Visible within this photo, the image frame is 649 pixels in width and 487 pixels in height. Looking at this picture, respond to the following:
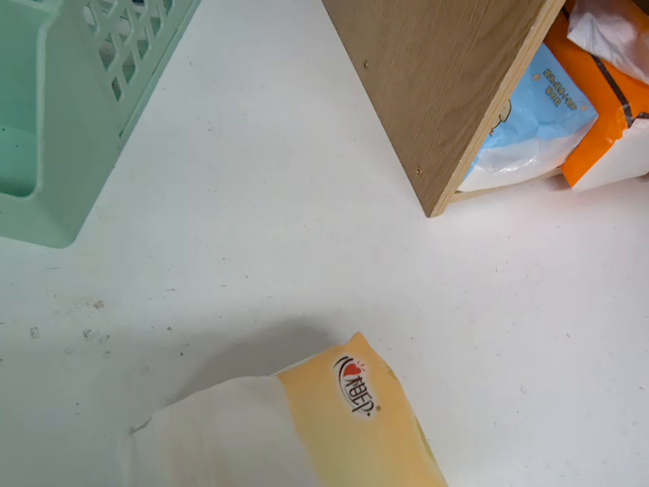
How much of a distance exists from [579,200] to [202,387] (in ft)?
1.003

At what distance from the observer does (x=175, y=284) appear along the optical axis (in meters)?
0.263

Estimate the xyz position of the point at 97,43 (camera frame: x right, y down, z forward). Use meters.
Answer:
(-0.108, -0.093, 0.255)

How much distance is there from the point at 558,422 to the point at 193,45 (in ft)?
1.145

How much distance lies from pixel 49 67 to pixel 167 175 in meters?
0.083

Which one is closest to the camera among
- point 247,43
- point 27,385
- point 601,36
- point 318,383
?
point 318,383

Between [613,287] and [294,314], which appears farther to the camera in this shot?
[613,287]

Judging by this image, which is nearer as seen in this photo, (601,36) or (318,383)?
(318,383)

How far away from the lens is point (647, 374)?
258 mm

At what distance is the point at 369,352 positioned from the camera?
0.670 ft

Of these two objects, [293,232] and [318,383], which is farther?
[293,232]

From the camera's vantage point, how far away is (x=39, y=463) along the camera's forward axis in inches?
8.61

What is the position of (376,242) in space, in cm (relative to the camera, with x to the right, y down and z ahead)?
(3.6, 0.0, 28.7)

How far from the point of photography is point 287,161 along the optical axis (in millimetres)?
310

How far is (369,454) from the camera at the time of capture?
17.7 centimetres

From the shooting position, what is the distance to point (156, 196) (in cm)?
28.7

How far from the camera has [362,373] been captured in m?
0.196

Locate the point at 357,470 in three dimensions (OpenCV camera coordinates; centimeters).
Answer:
(1.4, 8.8, 17.3)

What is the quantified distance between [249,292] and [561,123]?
0.736 feet

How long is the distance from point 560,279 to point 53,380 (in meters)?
0.306

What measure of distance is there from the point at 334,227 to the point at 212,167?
84mm

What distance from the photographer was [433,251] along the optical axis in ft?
0.947

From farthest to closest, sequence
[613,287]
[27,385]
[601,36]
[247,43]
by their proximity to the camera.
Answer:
1. [247,43]
2. [613,287]
3. [601,36]
4. [27,385]
